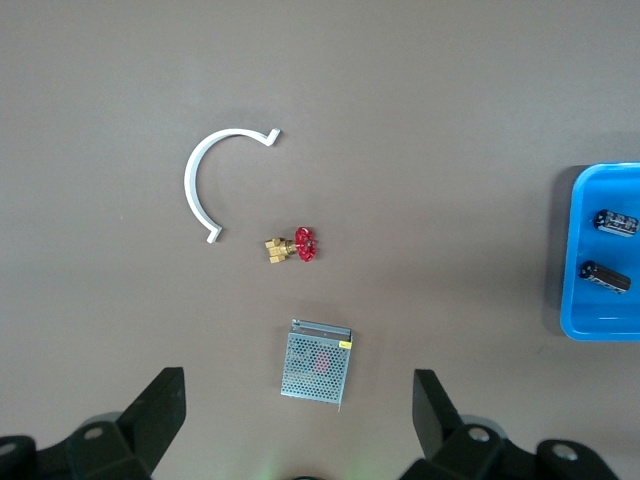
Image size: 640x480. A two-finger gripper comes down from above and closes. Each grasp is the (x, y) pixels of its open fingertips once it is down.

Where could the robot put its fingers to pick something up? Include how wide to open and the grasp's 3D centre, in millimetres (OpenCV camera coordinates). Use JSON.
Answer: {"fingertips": [[189, 151], [206, 163]], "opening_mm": 31, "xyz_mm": [-189, -132, 586]}

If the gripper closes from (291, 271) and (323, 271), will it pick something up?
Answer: No

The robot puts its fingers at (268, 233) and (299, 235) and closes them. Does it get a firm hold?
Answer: No

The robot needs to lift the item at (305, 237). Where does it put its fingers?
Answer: [[291, 243], [320, 241]]

